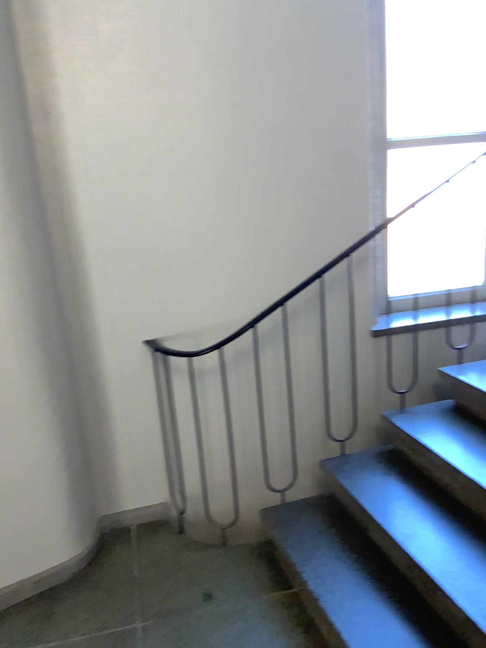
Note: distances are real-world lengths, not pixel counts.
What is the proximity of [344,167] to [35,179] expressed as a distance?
1360 millimetres

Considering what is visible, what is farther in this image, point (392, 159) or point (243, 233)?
point (392, 159)

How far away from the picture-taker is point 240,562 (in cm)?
230

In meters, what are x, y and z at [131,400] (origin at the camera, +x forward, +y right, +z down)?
(2.53, -0.52, 0.39)

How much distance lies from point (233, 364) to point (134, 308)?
1.78ft

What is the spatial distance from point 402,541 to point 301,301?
1161mm

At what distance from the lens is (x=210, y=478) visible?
271 cm

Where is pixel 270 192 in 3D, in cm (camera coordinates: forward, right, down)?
(246, 13, -57)

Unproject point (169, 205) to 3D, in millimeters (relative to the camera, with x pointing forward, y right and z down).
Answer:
(2369, -317, -491)

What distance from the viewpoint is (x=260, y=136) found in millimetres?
2395

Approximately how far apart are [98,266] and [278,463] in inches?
52.7

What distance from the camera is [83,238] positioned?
2303 millimetres

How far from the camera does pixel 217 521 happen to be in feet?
9.02

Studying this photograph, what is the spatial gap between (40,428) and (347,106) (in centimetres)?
193

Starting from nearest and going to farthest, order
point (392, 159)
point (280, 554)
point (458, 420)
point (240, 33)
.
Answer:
point (280, 554) → point (240, 33) → point (458, 420) → point (392, 159)

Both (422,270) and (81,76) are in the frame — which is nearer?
(81,76)

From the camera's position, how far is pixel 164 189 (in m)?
2.35

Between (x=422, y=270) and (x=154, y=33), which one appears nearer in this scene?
(x=154, y=33)

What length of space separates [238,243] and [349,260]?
22.2 inches

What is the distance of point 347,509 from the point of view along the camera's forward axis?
2.14 metres

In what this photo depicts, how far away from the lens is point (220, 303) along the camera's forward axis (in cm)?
253

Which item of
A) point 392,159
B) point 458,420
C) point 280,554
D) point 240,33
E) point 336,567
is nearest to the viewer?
point 336,567

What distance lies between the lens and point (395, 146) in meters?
2.80
